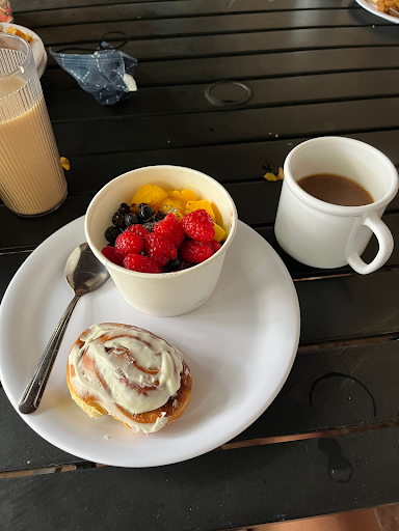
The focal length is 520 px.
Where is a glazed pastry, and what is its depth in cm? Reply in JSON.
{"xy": [128, 376], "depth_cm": 35.5}
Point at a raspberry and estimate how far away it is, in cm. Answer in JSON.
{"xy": [140, 263], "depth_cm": 37.6}
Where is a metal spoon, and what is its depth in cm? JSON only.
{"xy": [82, 285], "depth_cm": 42.9}
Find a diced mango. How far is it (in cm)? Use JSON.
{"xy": [148, 197], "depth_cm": 42.9}
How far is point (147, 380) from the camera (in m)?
0.357
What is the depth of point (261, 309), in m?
0.421
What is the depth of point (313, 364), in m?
0.416
